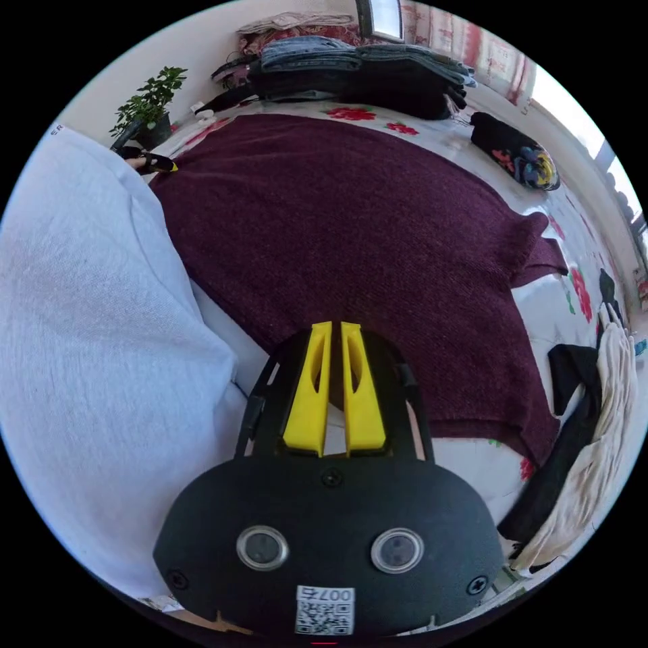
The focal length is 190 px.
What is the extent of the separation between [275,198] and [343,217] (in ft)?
0.324

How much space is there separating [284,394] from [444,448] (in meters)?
0.186

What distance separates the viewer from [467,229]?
182mm

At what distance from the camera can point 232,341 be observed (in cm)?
18.5

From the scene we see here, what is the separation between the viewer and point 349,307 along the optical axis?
0.567 feet

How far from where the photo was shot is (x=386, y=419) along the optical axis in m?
0.064

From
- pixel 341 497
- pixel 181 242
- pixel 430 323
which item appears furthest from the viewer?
pixel 181 242

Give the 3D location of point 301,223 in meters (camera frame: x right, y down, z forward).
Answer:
(-0.024, -0.121, 0.199)

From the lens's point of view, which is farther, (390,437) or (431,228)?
(431,228)

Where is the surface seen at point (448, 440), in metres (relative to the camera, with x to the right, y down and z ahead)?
(0.129, 0.113, 0.149)

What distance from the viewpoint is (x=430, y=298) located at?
0.549 feet

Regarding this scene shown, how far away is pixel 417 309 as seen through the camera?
167 mm

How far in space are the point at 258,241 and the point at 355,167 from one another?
0.185m

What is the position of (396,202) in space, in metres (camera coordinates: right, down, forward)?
(0.094, -0.158, 0.198)

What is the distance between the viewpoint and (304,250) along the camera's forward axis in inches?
7.49

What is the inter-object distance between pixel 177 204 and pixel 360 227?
33.5 centimetres

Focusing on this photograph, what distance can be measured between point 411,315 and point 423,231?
106 millimetres

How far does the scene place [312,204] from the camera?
20.4 cm

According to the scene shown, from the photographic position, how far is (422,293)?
16.9 cm

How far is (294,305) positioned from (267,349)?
0.050 metres

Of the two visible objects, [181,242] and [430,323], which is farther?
[181,242]

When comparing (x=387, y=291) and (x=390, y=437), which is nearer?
(x=390, y=437)

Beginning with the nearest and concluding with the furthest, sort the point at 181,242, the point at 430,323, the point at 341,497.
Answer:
the point at 341,497, the point at 430,323, the point at 181,242
